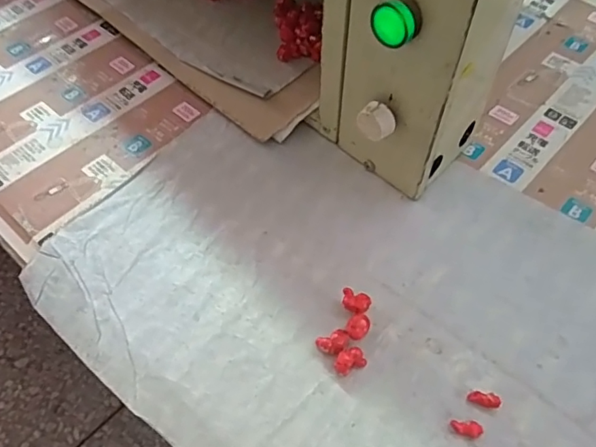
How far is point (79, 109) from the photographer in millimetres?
470

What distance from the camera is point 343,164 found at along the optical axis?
1.437 feet

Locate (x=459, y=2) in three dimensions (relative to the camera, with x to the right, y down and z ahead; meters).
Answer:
(0.087, -0.119, 0.283)

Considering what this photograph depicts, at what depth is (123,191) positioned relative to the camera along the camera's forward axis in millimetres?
419

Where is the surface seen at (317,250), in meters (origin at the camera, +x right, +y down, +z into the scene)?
(0.014, 0.020, 0.392)

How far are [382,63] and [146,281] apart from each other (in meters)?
0.222

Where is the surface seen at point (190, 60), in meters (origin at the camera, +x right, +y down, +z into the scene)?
(-0.099, -0.151, 0.487)

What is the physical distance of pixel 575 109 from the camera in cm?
47.2

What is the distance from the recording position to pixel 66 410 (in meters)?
1.013

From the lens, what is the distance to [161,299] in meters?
0.366

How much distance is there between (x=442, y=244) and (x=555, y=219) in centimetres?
9.2

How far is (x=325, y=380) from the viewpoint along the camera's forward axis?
0.336m

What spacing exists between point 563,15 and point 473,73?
22.5 cm

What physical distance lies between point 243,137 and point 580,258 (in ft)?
0.912

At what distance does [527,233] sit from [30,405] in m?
0.995

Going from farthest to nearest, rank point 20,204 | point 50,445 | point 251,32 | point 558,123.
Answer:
point 50,445 > point 251,32 > point 558,123 > point 20,204

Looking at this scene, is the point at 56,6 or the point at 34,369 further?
the point at 34,369

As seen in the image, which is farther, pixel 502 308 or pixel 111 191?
pixel 111 191

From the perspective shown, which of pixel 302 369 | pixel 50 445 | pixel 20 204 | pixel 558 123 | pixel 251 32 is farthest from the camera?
pixel 50 445

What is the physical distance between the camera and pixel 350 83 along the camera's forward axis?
389 mm

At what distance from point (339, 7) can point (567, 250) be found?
24.0cm

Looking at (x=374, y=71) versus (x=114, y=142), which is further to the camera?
(x=114, y=142)

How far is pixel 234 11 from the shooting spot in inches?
20.87
